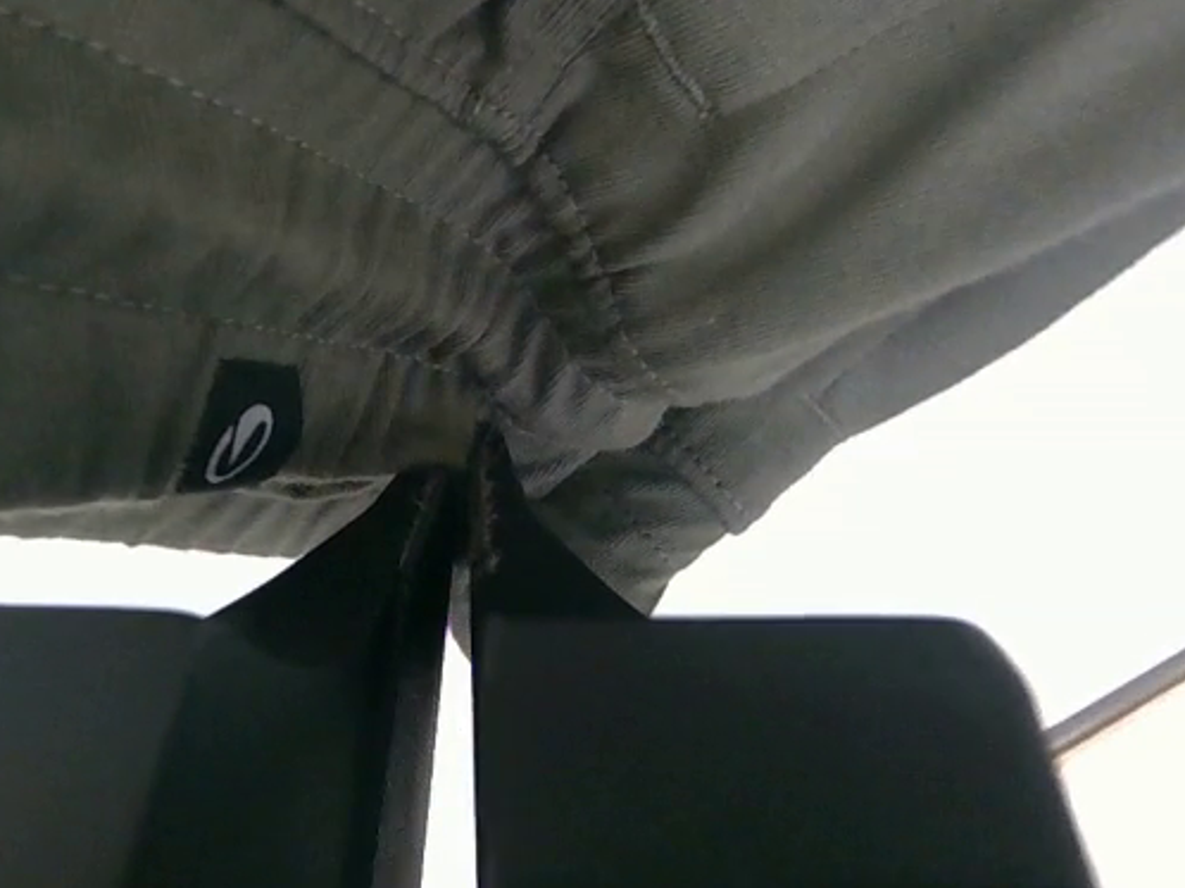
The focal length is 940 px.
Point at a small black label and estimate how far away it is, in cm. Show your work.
Location: (248, 436)
Edge pixels: (230, 486), (272, 364)
Size in the image = √((272 − 230)² + (486 − 364)²) = 129 px
Actual size ≈ 1.6 cm
Depth = focal length × actual size ÷ size in the image = 940 × 1.6 ÷ 129 = 11.7 cm
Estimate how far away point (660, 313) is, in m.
0.14
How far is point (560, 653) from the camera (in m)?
0.03
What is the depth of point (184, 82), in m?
0.10
